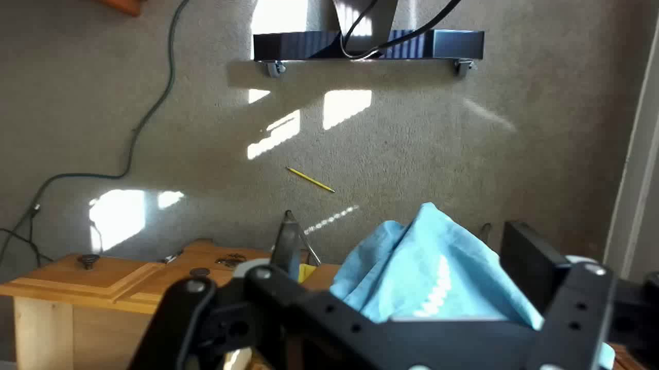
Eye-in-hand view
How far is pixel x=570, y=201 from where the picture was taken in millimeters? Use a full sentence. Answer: The distance between the lens and pixel x=570, y=201 is 1126 mm.
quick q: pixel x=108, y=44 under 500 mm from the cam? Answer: No.
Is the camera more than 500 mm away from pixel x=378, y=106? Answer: Yes.
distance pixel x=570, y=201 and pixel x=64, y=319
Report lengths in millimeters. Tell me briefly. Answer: Straight-line distance, pixel x=570, y=201 to pixel x=64, y=319: 1281 mm.
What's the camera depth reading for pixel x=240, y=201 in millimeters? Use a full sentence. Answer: Pixel x=240, y=201 sits 1218 mm from the camera.
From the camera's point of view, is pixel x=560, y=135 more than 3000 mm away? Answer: No.
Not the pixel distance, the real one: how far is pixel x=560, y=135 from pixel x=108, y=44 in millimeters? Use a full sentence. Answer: Measured in 3D, the distance from pixel x=560, y=135 to pixel x=108, y=44 is 1377 mm.
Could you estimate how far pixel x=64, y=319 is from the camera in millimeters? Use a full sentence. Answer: From the lens, pixel x=64, y=319 is about 667 mm away.
